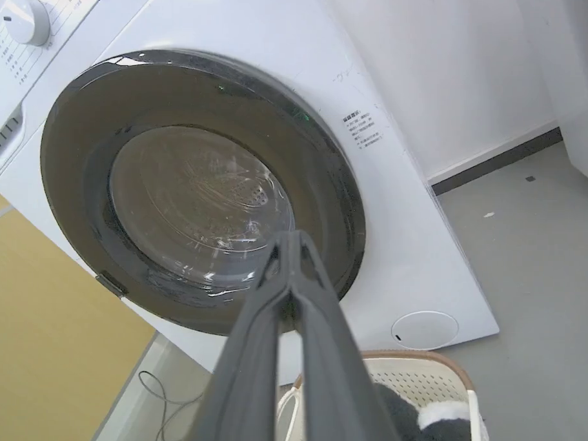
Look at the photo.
depth from camera for the spot at pixel (157, 369) Answer: The camera is 1198 mm from the spot at pixel (157, 369).
Depth of the spot at pixel (205, 320) from the viewer? Answer: The camera is 586 mm from the spot at pixel (205, 320).
Is the camera more than 430 mm away from the spot at pixel (563, 158)? Return a boolean. Answer: true
Depth of the spot at pixel (22, 421) from the viewer? Answer: Approximately 824 mm.
What's the camera depth reading for the spot at pixel (517, 230)? Answer: About 718 mm from the camera.
I'm trying to figure out if the spot at pixel (332, 166) or the spot at pixel (11, 326) is closer to the camera. Which? Answer: Should be the spot at pixel (332, 166).
